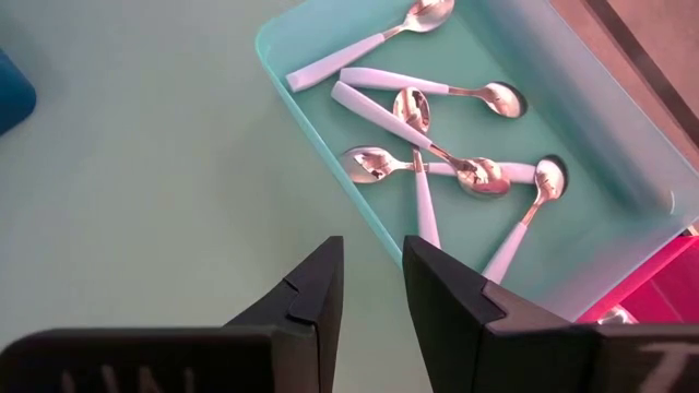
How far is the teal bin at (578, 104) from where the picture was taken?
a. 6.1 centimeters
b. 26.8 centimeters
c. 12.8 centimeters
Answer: b
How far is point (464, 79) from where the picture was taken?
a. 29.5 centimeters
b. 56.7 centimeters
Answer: a
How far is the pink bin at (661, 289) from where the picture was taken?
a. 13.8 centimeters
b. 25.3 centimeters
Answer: b
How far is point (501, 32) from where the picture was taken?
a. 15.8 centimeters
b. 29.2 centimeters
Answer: b
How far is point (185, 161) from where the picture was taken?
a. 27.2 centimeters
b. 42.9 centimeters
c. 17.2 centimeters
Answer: a
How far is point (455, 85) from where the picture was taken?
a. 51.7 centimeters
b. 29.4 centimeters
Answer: b
